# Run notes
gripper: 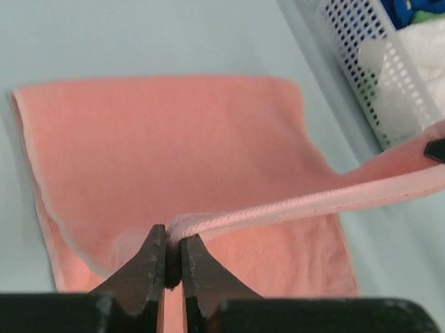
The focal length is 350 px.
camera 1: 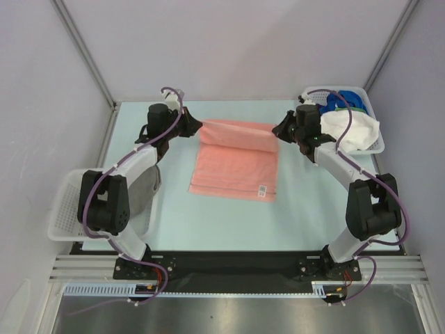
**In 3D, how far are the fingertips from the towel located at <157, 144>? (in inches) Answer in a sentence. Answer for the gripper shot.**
It measures 8.4 inches.

